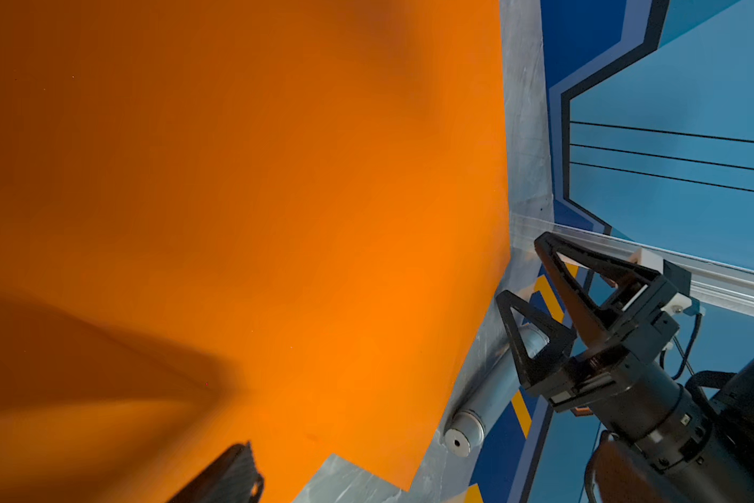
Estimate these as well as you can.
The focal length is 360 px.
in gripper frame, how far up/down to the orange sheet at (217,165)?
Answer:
68 mm up.
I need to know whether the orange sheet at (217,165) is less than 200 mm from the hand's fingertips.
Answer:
Yes.
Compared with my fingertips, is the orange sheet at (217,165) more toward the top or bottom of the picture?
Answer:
Top.
